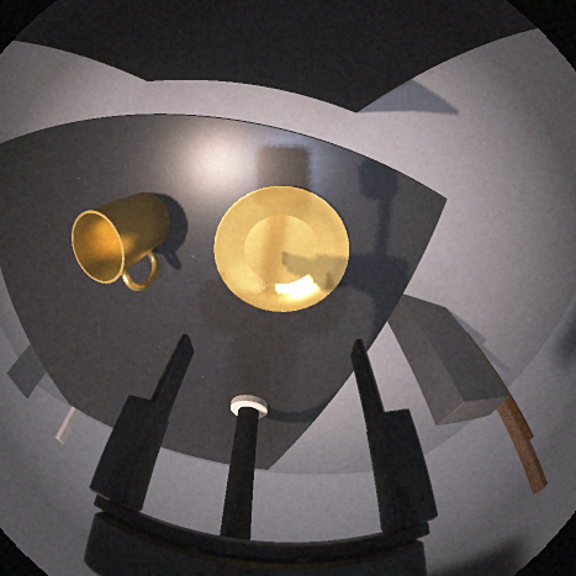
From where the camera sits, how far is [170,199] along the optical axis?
26.8 cm

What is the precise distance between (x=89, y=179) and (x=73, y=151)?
7.0 centimetres

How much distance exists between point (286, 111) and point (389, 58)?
0.644 meters

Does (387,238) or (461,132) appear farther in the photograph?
(461,132)

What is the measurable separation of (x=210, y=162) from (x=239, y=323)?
25.4 cm

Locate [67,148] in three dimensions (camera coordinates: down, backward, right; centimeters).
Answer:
(-23.7, -19.9, -36.6)

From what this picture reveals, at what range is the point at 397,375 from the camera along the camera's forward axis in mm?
1787

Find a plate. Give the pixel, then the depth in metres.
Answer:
(281, 248), 0.304 metres

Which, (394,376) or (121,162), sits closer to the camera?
(121,162)

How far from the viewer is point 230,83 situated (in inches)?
29.79

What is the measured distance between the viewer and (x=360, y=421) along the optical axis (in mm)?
2209

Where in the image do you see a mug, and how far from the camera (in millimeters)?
(133, 232), 202 millimeters

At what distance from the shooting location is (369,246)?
0.306 meters

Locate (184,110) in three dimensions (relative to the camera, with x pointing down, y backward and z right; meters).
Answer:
(-0.884, -0.810, -0.504)

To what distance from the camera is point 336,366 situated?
0.432 m

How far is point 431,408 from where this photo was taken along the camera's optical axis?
77.8 centimetres

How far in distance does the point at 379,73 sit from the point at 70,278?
93.3 centimetres

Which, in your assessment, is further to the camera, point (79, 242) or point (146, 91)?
point (146, 91)

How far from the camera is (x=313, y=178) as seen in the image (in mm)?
261
